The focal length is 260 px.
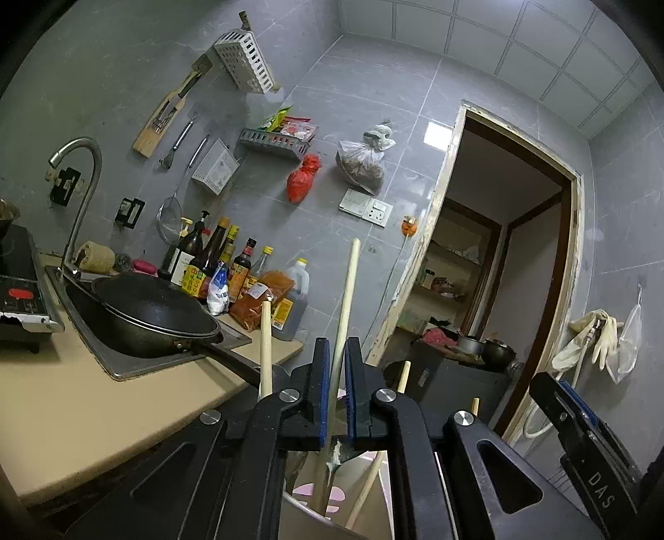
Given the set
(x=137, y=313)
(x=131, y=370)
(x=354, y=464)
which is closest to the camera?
(x=354, y=464)

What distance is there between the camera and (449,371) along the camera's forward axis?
1092 millimetres

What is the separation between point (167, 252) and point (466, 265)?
86.74 inches

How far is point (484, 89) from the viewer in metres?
0.85

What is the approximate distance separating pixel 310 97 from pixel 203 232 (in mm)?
760

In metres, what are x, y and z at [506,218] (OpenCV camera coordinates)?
(1.535, -0.553, 1.842)

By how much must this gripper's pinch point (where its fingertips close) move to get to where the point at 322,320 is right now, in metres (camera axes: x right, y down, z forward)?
(-0.035, 0.097, 0.697)

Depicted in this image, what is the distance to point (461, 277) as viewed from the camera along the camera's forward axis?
207.5cm

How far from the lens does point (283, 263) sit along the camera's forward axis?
0.86 meters

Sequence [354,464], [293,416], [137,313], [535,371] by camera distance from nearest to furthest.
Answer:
[293,416]
[354,464]
[137,313]
[535,371]

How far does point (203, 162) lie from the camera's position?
69.3 centimetres

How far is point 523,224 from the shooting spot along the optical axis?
62.47 inches

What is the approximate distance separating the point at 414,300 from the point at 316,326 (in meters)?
1.48

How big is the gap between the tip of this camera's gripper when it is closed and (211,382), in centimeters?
29.4

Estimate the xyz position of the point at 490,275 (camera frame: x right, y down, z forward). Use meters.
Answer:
(1.338, -0.046, 1.883)

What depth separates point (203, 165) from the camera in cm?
69.2

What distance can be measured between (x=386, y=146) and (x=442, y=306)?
1640 mm

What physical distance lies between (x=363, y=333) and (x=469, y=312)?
152.2cm

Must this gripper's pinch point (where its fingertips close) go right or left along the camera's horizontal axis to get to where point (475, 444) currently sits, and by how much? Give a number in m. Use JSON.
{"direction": "right", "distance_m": 0.040}

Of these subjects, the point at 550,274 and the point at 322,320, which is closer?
the point at 322,320

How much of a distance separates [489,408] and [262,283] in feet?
4.27

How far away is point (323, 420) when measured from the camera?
74 millimetres

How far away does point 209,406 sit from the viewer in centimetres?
27.6

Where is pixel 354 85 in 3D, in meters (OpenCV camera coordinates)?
(0.094, -0.885, 0.909)

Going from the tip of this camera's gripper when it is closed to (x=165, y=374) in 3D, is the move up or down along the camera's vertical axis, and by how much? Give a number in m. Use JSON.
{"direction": "down", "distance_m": 0.094}

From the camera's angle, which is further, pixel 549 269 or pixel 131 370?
pixel 549 269
